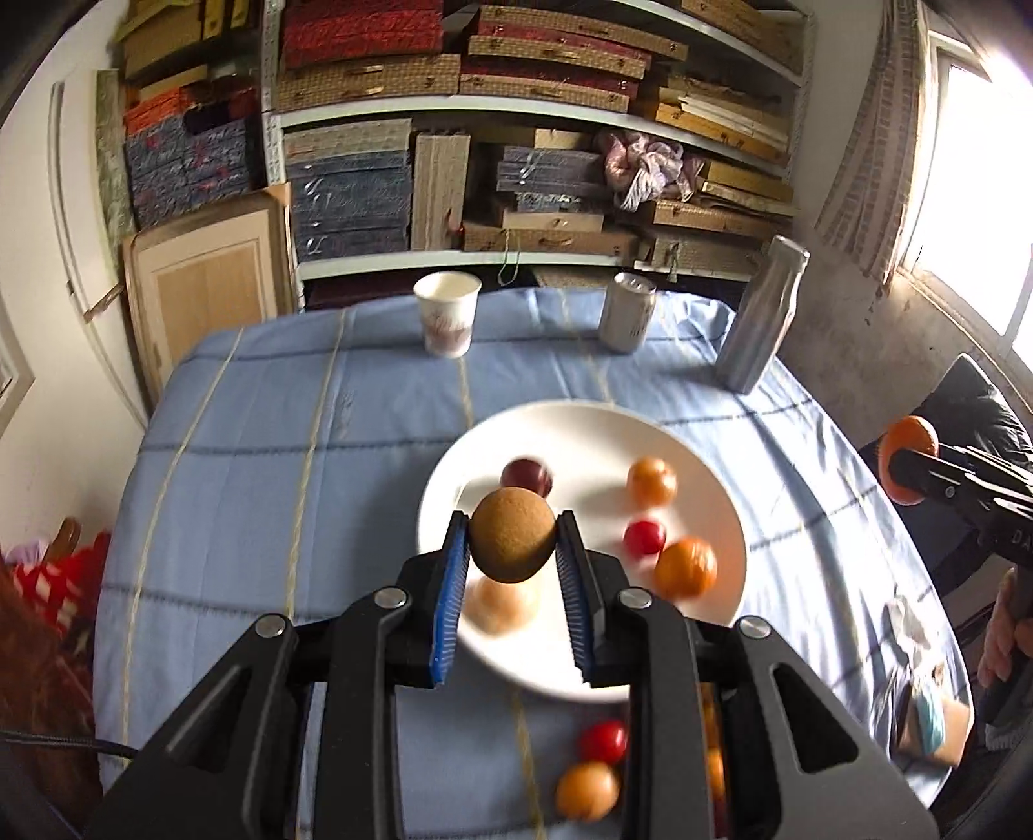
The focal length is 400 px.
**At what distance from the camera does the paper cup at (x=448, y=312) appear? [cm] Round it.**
41 cm

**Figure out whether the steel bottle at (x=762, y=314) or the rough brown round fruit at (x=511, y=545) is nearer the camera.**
The rough brown round fruit

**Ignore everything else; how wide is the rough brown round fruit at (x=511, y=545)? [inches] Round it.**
1 in

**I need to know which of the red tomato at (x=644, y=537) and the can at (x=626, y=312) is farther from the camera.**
The can

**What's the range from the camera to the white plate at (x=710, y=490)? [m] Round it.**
0.31 m

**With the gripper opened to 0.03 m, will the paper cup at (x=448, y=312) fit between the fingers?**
No

